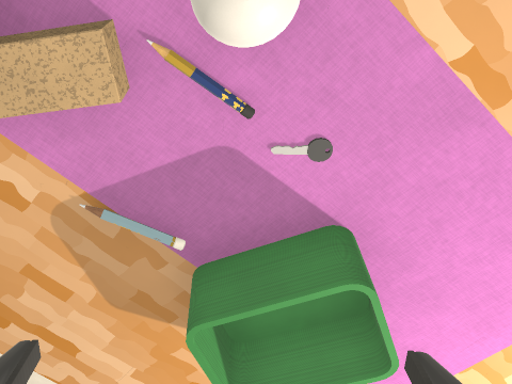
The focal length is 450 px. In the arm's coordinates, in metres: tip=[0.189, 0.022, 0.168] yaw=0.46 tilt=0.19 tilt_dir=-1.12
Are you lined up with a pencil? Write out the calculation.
Pencil: at (204, 80)
Going straight down, the gripper lands at: (227, 69)
Gap right in the image: about -0.016 m
Gap up in the image: about -0.005 m
Image right, in the arm's axes = (cos(yaw), sin(yaw)) = (cos(0.46), sin(0.46)) = (0.896, 0.444)
Image up, in the arm's axes = (-sin(yaw), cos(yaw)) = (-0.444, 0.896)
Move = gap right * image right + gap up * image up = -0.016 * (0.896, 0.444) + (-0.005) * (-0.444, 0.896) = (-0.012, -0.012) m
Goal = tip + move = (0.189, 0.022) + (-0.012, -0.012) = (0.177, 0.010) m
Distance to move = sqrt((-0.012)^2 + (-0.012)^2) = 0.017 m
Lined up (within 0.02 m)? 0.017 < 0.02, so yes
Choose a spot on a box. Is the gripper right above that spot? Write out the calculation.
Box: at (32, 72)
Going straight down, the gripper lands at: (227, 69)
Gap right in the image: about -0.131 m
Gap up in the image: about 0.007 m
Image right, in the arm's axes = (cos(yaw), sin(yaw)) = (cos(0.46), sin(0.46)) = (0.896, 0.444)
Image up, in the arm's axes = (-sin(yaw), cos(yaw)) = (-0.444, 0.896)
Move = gap right * image right + gap up * image up = -0.131 * (0.896, 0.444) + 0.007 * (-0.444, 0.896) = (-0.120, -0.052) m
Goal = tip + move = (0.189, 0.022) + (-0.120, -0.052) = (0.069, -0.030) m
Distance to move = sqrt((-0.120)^2 + (-0.052)^2) = 0.131 m
Lined up (within 0.02 m)? 0.131 >= 0.02, so no
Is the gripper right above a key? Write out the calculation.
Key: at (309, 149)
Going straight down, the gripper lands at: (227, 69)
Gap right in the image: about 0.066 m
Gap up in the image: about -0.062 m
Image right, in the arm's axes = (cos(yaw), sin(yaw)) = (cos(0.46), sin(0.46)) = (0.896, 0.444)
Image up, in the arm's axes = (-sin(yaw), cos(yaw)) = (-0.444, 0.896)
Move = gap right * image right + gap up * image up = 0.066 * (0.896, 0.444) + (-0.062) * (-0.444, 0.896) = (0.087, -0.026) m
Goal = tip + move = (0.189, 0.022) + (0.087, -0.026) = (0.276, -0.004) m
Distance to move = sqrt(0.087^2 + (-0.026)^2) = 0.091 m
Lined up (within 0.02 m)? 0.091 >= 0.02, so no
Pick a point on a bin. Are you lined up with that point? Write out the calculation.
Bin: at (297, 332)
Going straight down, the gripper lands at: (227, 69)
Gap right in the image: about 0.076 m
Gap up in the image: about -0.265 m
Image right, in the arm's axes = (cos(yaw), sin(yaw)) = (cos(0.46), sin(0.46)) = (0.896, 0.444)
Image up, in the arm's axes = (-sin(yaw), cos(yaw)) = (-0.444, 0.896)
Move = gap right * image right + gap up * image up = 0.076 * (0.896, 0.444) + (-0.265) * (-0.444, 0.896) = (0.186, -0.204) m
Goal = tip + move = (0.189, 0.022) + (0.186, -0.204) = (0.375, -0.182) m
Distance to move = sqrt(0.186^2 + (-0.204)^2) = 0.276 m
Lined up (within 0.02 m)? 0.276 >= 0.02, so no
